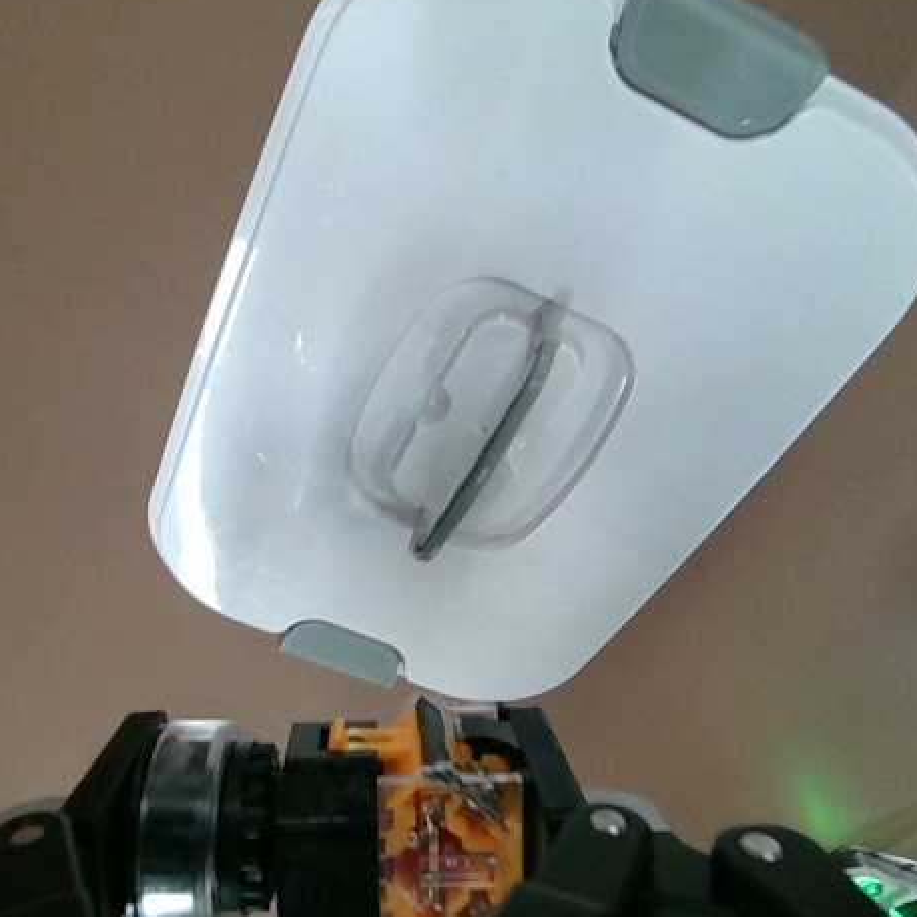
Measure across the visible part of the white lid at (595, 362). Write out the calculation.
Physical span ≈ 23.4 cm
Endpoints: (238, 228), (794, 437)
Span in pixels = √((794 - 238)² + (437 - 228)²) = 594 px
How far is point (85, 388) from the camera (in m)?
0.51
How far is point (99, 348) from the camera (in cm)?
48.9
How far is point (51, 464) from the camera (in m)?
0.55
